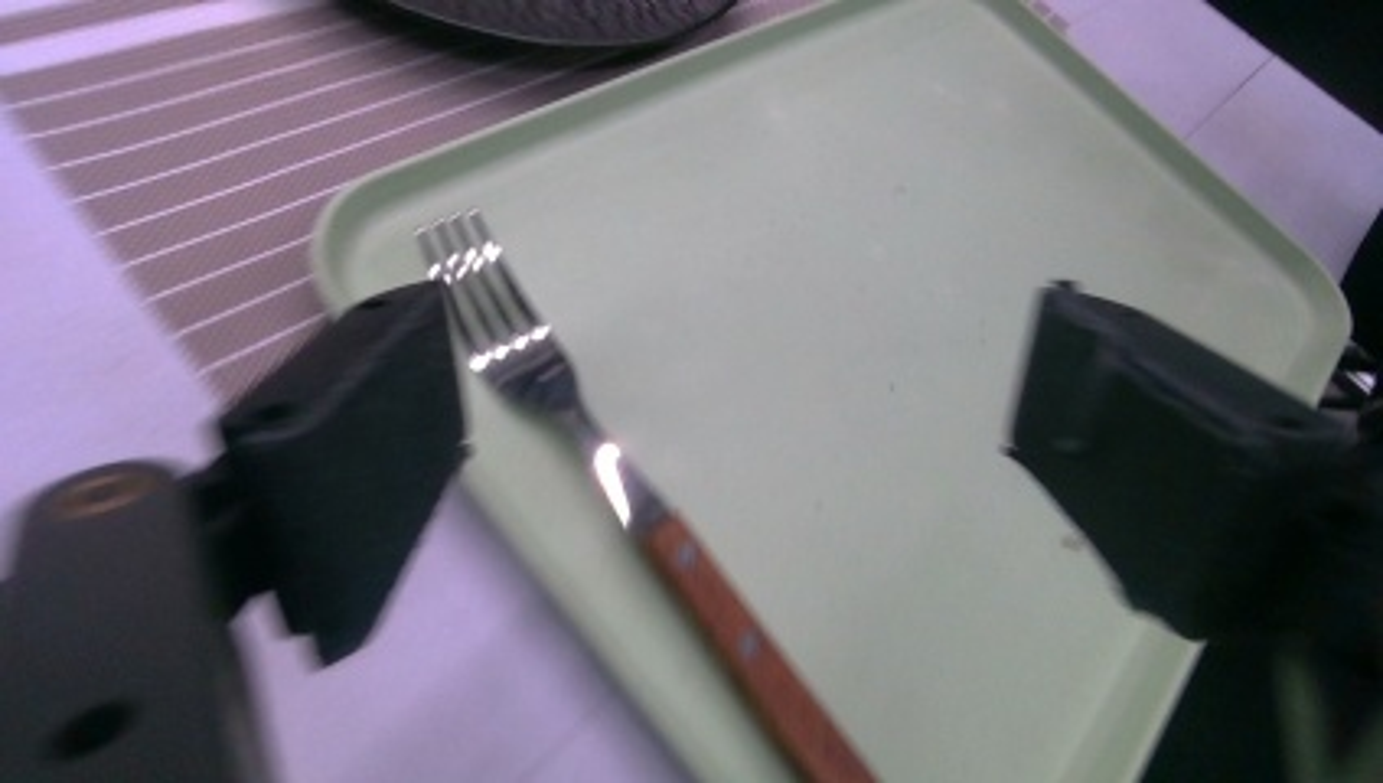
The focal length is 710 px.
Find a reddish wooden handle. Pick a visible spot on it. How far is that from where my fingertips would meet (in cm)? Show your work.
Where the fingertips would meet: pixel (723, 361), depth: about 10.8 cm
Reddish wooden handle: pixel (810, 738), depth: about 17.3 cm
Forward = object depth - fingertip depth = 17.3 - 10.8 = 6.5 cm
Right of the fingertips: about 2.4 cm
Down from the fingertips: about 8.9 cm
Distance = sqrt(forward^2 + right^2 + down^2) = sqrt(6.5^2 + 2.4^2 + 8.9^2) = 11.3 cm
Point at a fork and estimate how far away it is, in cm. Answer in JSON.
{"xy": [520, 360], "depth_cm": 20.3}
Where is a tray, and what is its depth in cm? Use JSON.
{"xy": [794, 213], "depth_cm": 26.4}
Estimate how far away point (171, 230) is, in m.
0.194
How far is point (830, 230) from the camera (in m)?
0.266
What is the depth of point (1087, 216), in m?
0.320
